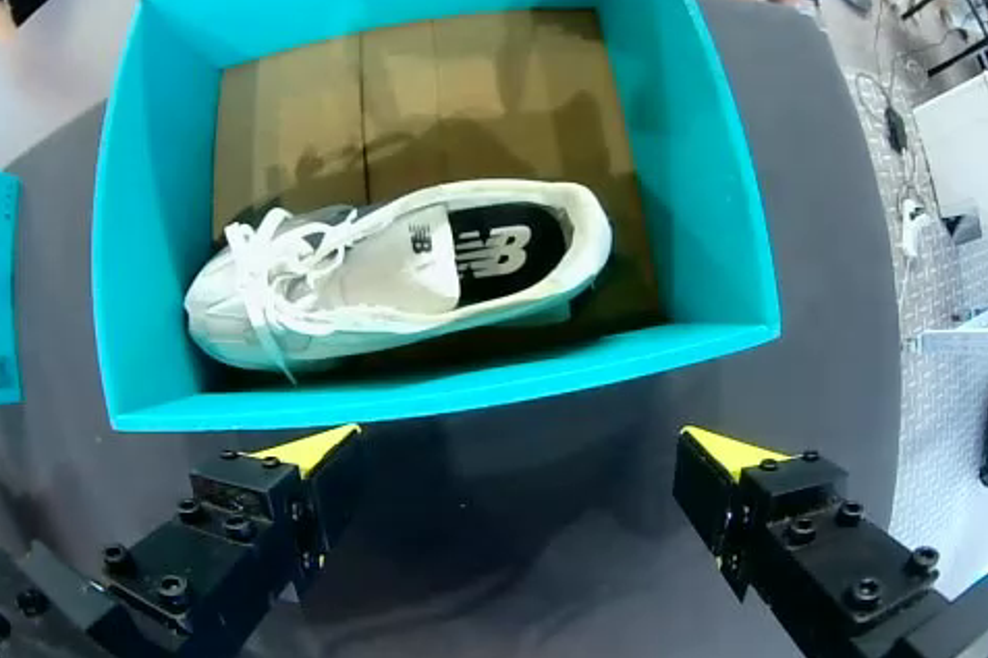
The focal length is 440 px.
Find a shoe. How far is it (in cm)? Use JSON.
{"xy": [306, 293], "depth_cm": 22.2}
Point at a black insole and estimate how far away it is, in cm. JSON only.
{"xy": [513, 241], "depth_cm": 27.3}
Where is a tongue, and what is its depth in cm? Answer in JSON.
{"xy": [401, 268], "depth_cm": 22.6}
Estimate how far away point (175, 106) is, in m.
0.239
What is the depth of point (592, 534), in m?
0.311
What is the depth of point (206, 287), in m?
0.234
